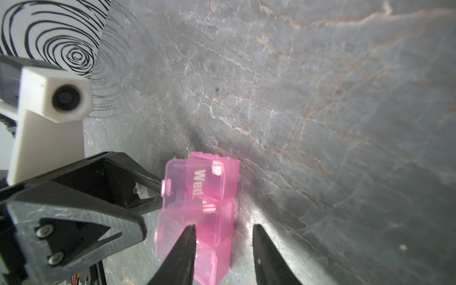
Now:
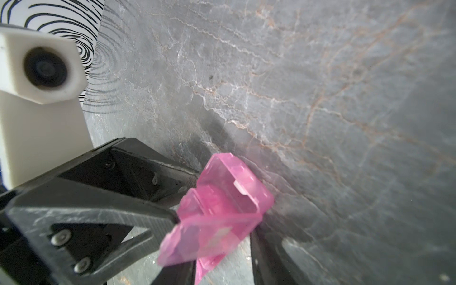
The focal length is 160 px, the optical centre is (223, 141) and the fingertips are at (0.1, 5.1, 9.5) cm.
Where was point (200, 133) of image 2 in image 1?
[206, 138]
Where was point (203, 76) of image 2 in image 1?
[209, 88]
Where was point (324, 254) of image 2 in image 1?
[315, 237]
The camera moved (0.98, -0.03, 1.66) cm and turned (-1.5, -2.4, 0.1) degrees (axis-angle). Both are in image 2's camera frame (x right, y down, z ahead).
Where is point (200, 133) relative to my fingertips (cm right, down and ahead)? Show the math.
In image 1: (206, 138)
Lens distortion: small
Without the rotation = (206, 138) rotated by (1.5, 2.4, -0.1) degrees = (213, 134)
Disparity in x = 213 - 200 = 13 px
Pixels from centre = 213 - 223 = -10 px
Depth = (focal length * move right - pixels from centre * move ahead) / disparity = (160 * 0.98 - (-10) * 1.66) / 13 = (156.8 - (-16.6)) / 13 = 173.4 / 13 = 13.3 cm
Right of the camera = (x - centre x) * depth / focal length = (200 - 223) * 13.3 / 160 = -1.9 cm
Down from the camera = (y - centre y) * depth / focal length = (133 - 141) * 13.3 / 160 = -0.7 cm
From the fingertips = (right, down, depth) - fingertips = (-1.9, -0.7, 13.3) - (0.1, 5.1, 9.5) = (-2.0, -5.8, 3.8) cm
If I closed now, would that point be between the fingertips? no
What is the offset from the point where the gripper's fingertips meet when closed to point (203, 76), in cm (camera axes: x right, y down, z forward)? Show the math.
In image 1: (209, 88)
Lens distortion: small
Without the rotation = (209, 88) rotated by (1.5, 2.4, -0.1) degrees = (216, 83)
Disparity in x = 216 - 203 = 13 px
Pixels from centre = 216 - 223 = -7 px
Depth = (focal length * move right - pixels from centre * move ahead) / disparity = (160 * 0.98 - (-7) * 1.66) / 13 = (156.8 - (-11.62)) / 13 = 168.42 / 13 = 13.0 cm
Right of the camera ~ -1.6 cm
Down from the camera ~ -5.0 cm
From the fingertips = (right, down, depth) - fingertips = (-1.6, -5.0, 13.0) - (0.1, 5.1, 9.5) = (-1.7, -10.1, 3.5) cm
If I closed now, would that point be between the fingertips? no
